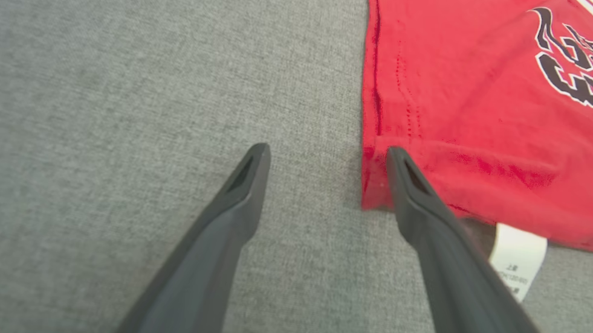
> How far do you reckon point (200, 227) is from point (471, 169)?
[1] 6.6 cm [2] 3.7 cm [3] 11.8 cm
3
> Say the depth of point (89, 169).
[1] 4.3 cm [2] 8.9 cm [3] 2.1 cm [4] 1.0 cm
2
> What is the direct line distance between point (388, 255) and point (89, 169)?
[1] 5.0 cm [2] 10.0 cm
2
